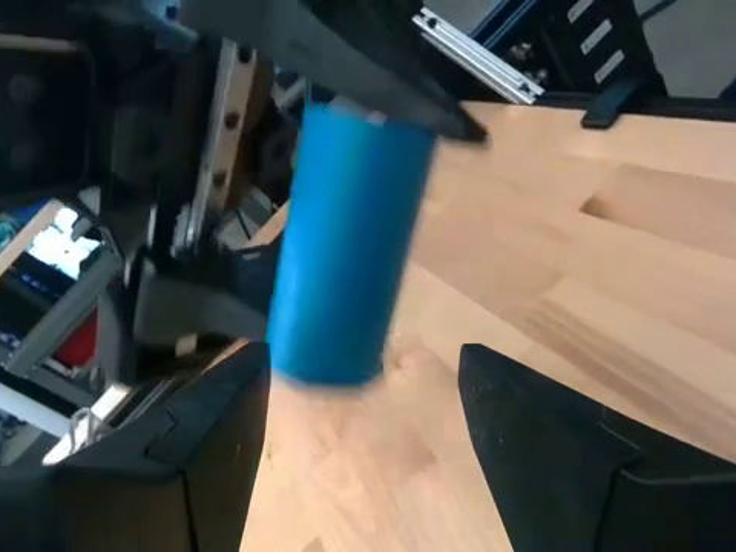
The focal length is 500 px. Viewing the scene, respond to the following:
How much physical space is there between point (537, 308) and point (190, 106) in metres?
0.248

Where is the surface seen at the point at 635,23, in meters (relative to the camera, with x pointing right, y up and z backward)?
(0.314, 0.298, -0.614)

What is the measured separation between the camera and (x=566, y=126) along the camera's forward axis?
1.388 feet

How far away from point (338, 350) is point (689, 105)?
35.3 cm

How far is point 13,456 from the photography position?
3.230m

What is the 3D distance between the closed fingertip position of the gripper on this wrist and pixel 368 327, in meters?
0.009

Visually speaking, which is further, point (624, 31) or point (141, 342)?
point (624, 31)

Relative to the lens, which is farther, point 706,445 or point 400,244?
point 706,445

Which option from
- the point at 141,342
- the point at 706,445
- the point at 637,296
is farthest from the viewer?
the point at 637,296

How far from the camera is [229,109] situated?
154mm

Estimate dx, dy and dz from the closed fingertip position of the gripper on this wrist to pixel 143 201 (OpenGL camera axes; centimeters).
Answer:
(-7.4, 4.5, -4.7)

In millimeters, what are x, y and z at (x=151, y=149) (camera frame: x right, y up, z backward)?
(-68, 40, -150)

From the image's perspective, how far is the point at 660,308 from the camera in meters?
0.274

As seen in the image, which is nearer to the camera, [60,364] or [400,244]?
[400,244]

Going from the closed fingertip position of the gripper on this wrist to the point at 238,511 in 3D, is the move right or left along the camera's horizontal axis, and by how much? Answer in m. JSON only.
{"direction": "left", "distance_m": 0.022}

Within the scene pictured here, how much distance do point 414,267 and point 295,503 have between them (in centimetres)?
21.0

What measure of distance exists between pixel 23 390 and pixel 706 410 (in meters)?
2.547

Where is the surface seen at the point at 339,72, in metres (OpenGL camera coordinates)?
(-0.006, 0.045, -0.109)

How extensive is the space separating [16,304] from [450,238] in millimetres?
2264

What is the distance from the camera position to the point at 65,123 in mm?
139

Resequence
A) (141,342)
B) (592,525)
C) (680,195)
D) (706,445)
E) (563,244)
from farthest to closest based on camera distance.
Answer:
(563,244), (680,195), (706,445), (141,342), (592,525)

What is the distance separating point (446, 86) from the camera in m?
0.570

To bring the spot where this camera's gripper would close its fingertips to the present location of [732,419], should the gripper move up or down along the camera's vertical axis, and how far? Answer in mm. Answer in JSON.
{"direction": "down", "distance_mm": 41}

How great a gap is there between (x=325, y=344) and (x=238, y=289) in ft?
0.179

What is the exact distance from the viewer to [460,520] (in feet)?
0.877

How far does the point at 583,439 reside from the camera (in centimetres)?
7.0

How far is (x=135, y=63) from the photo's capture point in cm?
14.1
